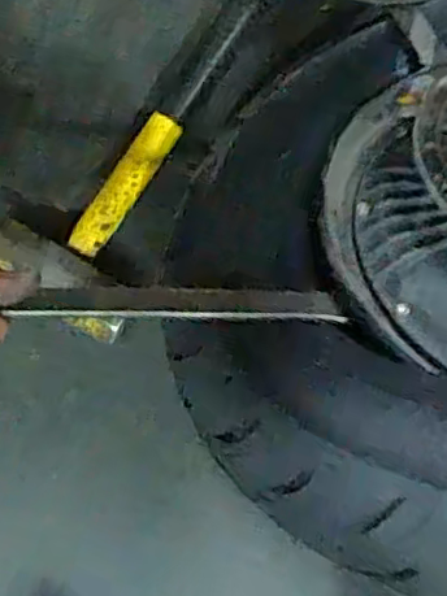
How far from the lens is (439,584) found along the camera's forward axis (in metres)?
0.296

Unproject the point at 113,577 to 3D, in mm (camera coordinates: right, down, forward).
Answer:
(-72, 179, 522)

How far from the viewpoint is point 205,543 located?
0.522 metres

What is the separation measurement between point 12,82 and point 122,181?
5.44 inches

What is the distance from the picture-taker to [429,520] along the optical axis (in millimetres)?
291

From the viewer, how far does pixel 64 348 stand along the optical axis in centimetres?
52.1

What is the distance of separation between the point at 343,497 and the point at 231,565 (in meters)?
0.228

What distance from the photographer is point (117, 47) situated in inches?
22.63

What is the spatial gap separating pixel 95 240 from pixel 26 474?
16.1cm

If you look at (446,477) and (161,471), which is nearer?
(446,477)

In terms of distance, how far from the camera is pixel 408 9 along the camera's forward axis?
1.607 ft

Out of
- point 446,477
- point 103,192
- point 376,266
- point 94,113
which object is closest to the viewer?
point 446,477

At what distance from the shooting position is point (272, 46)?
0.519 metres

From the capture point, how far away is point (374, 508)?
0.305 m

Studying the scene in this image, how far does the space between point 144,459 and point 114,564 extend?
0.223 feet

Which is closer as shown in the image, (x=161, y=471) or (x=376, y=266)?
(x=376, y=266)

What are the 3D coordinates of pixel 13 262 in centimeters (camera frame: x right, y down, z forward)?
(-14.0, -2.5, 50.2)

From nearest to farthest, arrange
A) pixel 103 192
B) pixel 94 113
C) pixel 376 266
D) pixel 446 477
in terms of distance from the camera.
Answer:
pixel 446 477, pixel 376 266, pixel 103 192, pixel 94 113

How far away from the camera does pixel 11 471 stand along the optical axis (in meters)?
0.520

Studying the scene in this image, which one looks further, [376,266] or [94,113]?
[94,113]

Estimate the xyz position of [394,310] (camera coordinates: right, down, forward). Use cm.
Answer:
(8.5, 0.5, 38.2)

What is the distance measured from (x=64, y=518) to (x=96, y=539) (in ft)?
0.083
